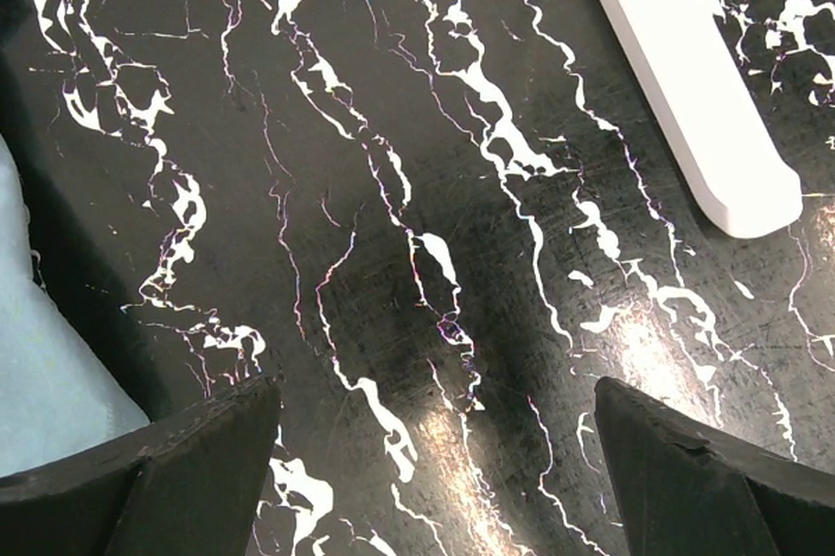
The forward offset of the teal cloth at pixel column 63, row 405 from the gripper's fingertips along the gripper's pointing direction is 5 centimeters.
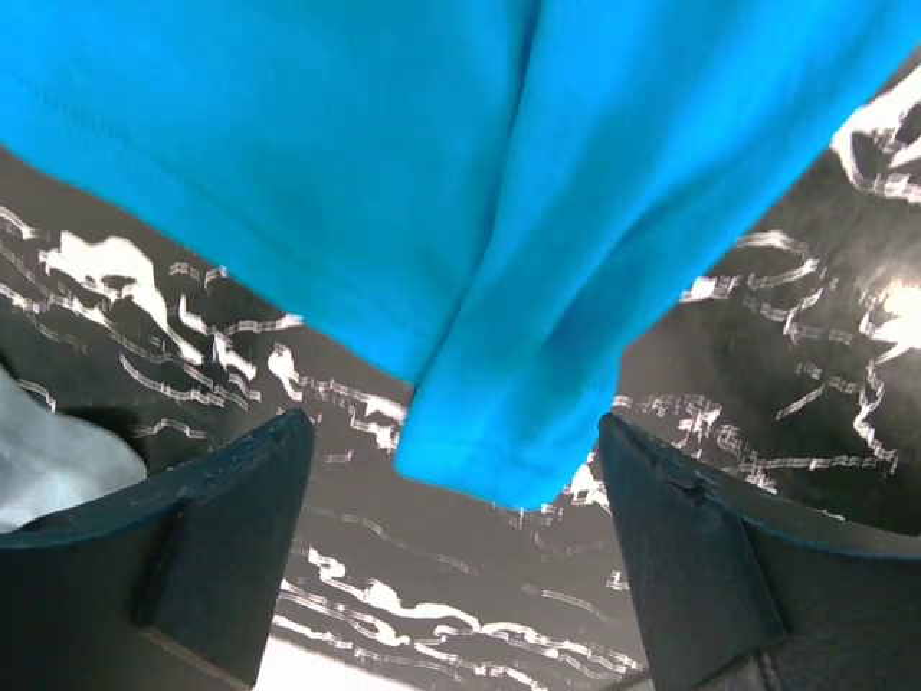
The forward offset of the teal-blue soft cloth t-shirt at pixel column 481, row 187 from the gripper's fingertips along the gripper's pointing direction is 4 centimeters.
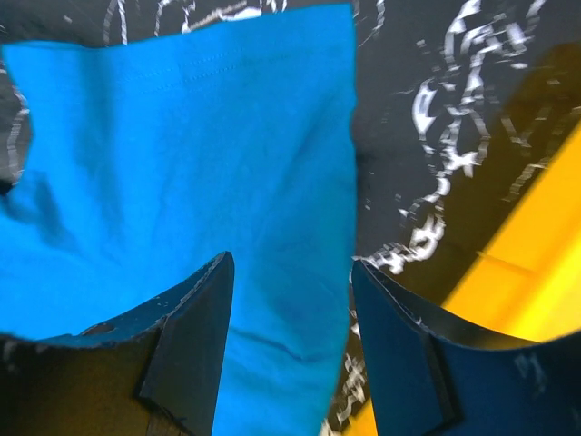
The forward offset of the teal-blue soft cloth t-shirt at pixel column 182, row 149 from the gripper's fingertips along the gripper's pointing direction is 6 centimeters.
